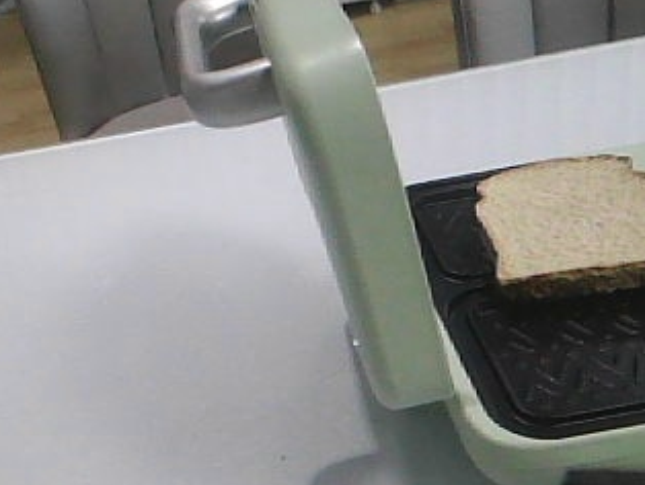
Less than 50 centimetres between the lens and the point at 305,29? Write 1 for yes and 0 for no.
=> 1
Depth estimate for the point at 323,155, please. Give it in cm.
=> About 35.4 centimetres
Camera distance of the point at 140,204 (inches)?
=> About 31.6 inches
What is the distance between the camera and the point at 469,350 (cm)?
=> About 50.2 centimetres
